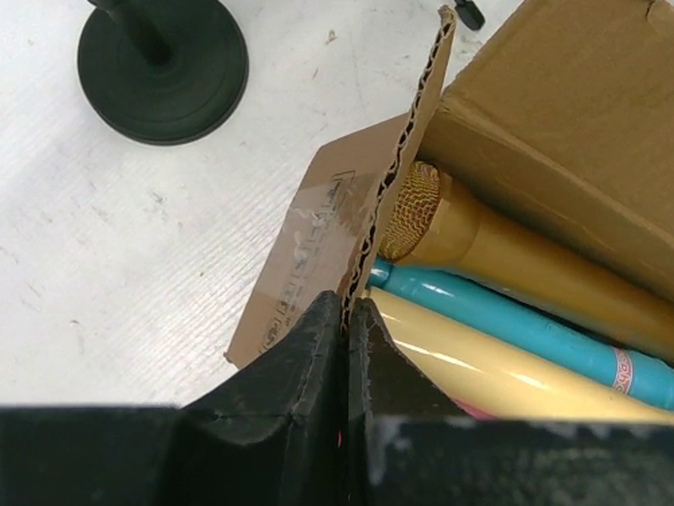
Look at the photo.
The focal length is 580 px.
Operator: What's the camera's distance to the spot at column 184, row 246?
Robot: It's 39.3 cm away.
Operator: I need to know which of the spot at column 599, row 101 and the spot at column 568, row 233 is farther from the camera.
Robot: It's the spot at column 568, row 233.
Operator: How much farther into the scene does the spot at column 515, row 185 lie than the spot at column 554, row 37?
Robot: It's 7.1 cm farther away.
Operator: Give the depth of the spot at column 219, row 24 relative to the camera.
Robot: 38.6 cm.
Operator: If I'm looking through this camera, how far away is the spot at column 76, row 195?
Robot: Approximately 39.2 cm.
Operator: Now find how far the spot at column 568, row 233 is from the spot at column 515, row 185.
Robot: Somewhere around 4.7 cm.
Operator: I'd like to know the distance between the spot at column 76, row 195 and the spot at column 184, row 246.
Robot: The distance is about 7.9 cm.
